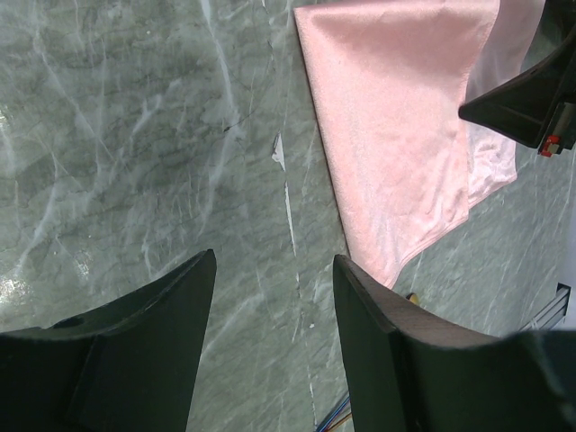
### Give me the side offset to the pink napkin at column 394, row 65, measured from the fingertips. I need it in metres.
From here, 0.091 metres to the right.

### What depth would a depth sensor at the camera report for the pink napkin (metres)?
It's about 0.286 metres away.

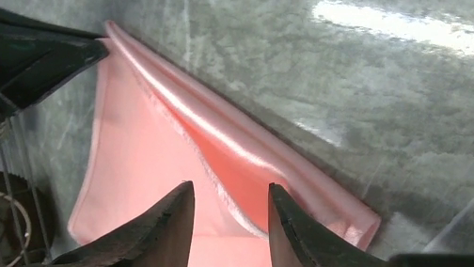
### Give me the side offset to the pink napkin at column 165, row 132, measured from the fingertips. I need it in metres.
From here, 0.050 metres to the left.

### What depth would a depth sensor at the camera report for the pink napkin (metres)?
It's about 0.261 metres away.

